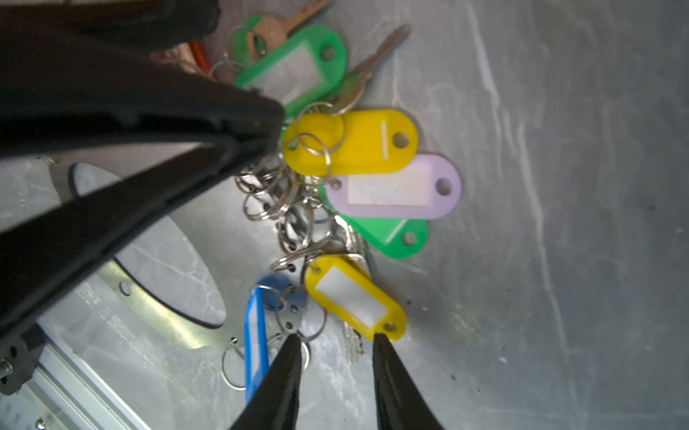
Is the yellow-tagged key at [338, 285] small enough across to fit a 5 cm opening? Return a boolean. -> true
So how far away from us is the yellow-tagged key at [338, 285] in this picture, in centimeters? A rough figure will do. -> Its depth is about 10 cm.
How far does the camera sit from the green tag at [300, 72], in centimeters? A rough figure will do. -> I'd say 9 cm.
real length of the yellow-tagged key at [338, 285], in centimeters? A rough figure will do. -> Approximately 5 cm.
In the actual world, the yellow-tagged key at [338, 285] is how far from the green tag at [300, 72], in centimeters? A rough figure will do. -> 8 cm or so.
